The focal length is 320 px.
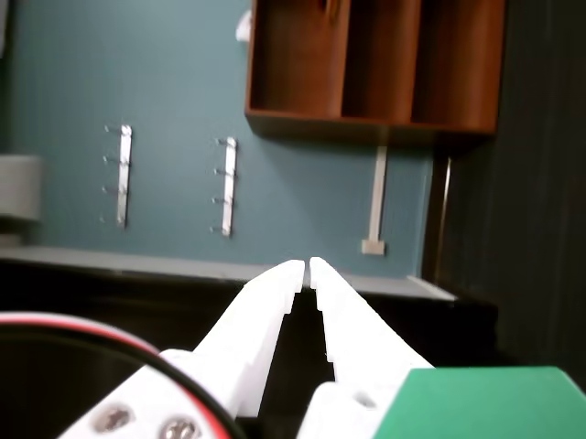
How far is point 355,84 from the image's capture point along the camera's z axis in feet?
2.78

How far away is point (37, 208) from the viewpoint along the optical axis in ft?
3.17

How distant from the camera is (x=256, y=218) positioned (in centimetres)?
97.2

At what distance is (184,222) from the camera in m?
0.97

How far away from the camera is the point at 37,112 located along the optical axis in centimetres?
95.1

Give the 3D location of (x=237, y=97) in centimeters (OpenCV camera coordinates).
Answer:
(-16.1, -37.9, 95.4)

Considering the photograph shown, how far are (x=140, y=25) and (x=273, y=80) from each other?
46.0 centimetres

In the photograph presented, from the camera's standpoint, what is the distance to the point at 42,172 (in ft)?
3.15

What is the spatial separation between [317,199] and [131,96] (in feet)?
2.08

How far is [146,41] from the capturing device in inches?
37.12

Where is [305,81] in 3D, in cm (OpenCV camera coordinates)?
(3.7, -37.8, 84.8)

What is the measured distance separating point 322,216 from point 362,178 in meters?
0.17

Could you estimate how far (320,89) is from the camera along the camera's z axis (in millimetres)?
850

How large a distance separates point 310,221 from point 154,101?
592 millimetres

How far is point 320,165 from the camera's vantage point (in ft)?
3.17

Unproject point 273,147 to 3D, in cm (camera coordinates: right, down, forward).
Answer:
(-5.5, -23.1, 96.3)

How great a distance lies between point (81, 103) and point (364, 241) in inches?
37.44

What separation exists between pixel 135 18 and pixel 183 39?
15.4 centimetres
